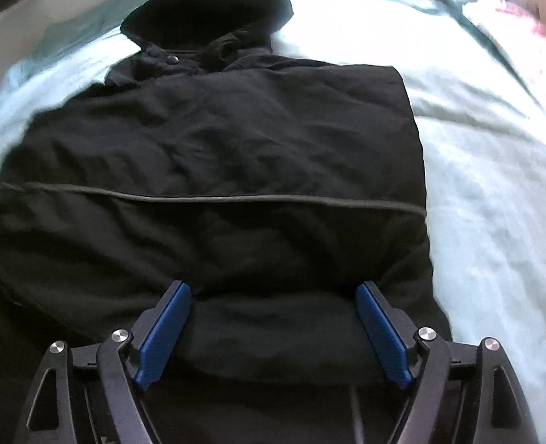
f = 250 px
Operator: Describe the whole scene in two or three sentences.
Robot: A black, slightly shiny padded garment lies folded on a wrinkled pale cloth-like surface, with a thin light line running across it. Two dark gripper fingers with blue tips reach in from the bottom of the view.
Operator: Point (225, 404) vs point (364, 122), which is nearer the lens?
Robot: Point (225, 404)
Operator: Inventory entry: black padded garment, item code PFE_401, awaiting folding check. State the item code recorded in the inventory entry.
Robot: The recorded item code is PFE_401.
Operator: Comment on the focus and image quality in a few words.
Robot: Slightly soft, with blurry edges.
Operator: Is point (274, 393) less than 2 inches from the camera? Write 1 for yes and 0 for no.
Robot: 0
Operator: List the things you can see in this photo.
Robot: A black padded garment, a pale wrinkled cloth-like surface and two dark gripper fingers with blue tips are in view.
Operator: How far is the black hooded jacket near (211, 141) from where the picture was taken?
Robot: 5.8 inches
